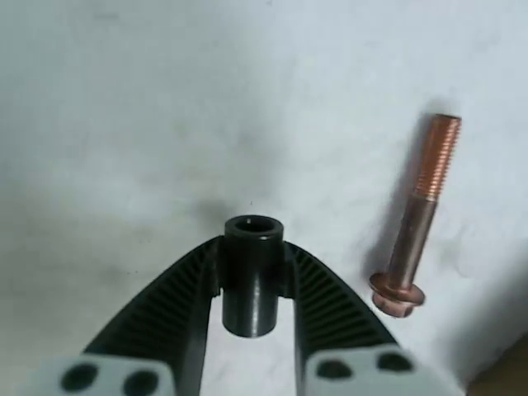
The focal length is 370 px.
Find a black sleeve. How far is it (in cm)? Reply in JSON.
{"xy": [252, 285], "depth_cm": 12.0}
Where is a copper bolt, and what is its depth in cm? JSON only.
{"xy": [417, 219], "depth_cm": 12.9}
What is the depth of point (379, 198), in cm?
13.5
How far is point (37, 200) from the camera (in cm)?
13.8
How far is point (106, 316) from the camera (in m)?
0.152
